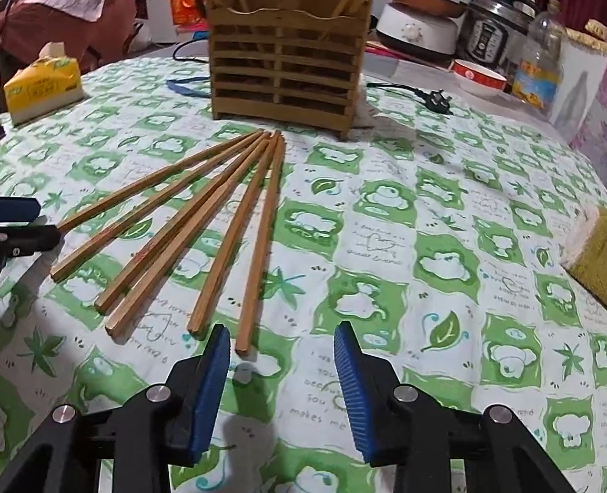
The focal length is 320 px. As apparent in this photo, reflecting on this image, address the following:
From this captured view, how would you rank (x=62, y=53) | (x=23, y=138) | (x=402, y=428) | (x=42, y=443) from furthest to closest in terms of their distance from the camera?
(x=62, y=53), (x=23, y=138), (x=402, y=428), (x=42, y=443)

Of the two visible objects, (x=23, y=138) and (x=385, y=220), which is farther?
(x=23, y=138)

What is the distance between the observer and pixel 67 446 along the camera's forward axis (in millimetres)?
44

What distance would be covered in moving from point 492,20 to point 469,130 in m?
0.539

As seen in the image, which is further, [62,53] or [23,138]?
[62,53]

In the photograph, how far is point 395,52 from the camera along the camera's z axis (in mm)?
723

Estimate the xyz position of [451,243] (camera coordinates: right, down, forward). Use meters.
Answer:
(0.098, -0.002, 0.199)

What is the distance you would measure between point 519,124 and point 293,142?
1.354 feet

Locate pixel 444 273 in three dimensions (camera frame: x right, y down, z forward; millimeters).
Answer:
(84, 16, 179)

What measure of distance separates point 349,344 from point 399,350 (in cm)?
5.4

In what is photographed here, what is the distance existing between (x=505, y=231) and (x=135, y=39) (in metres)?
2.944

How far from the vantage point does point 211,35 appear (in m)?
0.249

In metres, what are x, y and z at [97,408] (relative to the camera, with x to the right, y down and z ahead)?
(-0.086, 0.069, 0.104)

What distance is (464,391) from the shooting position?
0.127 metres

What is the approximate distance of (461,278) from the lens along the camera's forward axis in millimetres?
177

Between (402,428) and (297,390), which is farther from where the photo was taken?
(297,390)

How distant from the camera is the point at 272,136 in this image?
284 millimetres

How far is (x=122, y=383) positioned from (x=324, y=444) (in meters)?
0.089

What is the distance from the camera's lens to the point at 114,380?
0.378 ft

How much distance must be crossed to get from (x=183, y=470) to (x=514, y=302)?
0.642 ft

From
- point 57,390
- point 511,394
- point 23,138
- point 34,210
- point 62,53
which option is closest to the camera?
point 57,390

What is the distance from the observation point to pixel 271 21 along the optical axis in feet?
0.758

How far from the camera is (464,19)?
64.4cm
